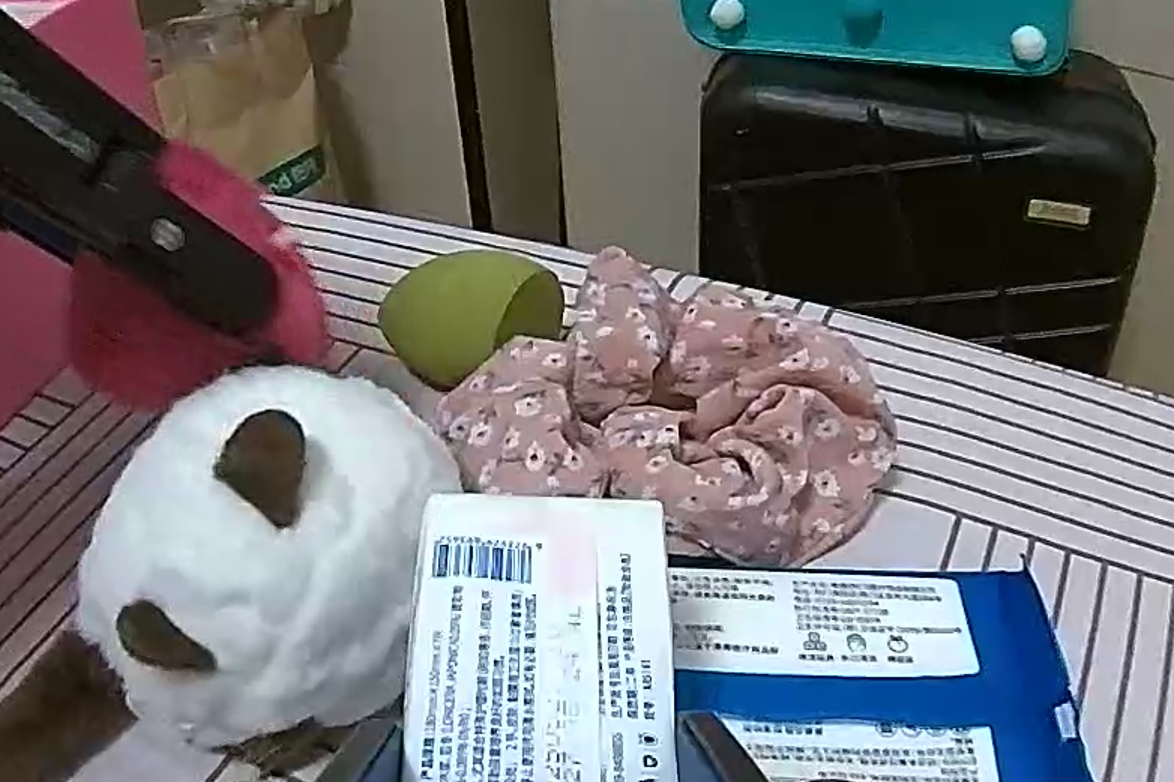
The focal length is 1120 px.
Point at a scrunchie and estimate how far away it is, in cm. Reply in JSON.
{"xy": [706, 416], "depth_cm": 25.9}
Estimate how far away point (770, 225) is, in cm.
81.8
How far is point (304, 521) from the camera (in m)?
0.201
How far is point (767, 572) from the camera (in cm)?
24.0
